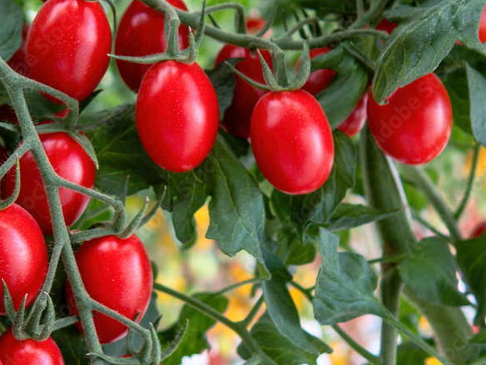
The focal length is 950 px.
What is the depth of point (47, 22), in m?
0.35
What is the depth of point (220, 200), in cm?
38.9
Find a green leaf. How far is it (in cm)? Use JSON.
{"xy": [434, 26], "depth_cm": 36.2}
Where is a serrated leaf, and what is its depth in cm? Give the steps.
Pixel: (343, 284)
Endpoints: (330, 231), (352, 318)
Size in the image = sqrt((352 - 330)^2 + (318 - 231)^2) = 90 px
Actual size ≈ 3.8 cm
Depth = focal length * actual size / size in the image = 950 * 3.8 / 90 = 40.1 cm
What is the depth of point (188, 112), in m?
0.36
